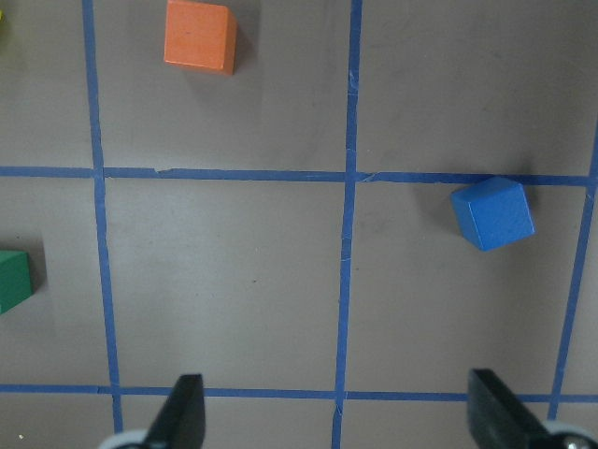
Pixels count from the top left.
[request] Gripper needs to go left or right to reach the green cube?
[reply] Left
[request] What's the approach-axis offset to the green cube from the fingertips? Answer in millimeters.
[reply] 261 millimeters
